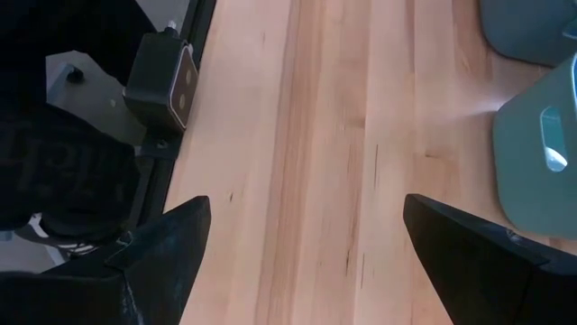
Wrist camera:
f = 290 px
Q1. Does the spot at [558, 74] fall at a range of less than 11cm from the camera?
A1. no

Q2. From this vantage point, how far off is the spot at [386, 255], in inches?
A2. 8.7in

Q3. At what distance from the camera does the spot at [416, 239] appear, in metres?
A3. 0.100m

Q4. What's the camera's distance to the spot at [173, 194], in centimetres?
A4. 20.0cm

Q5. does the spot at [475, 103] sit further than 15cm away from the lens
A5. yes

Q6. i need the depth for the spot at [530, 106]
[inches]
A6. 8.9in

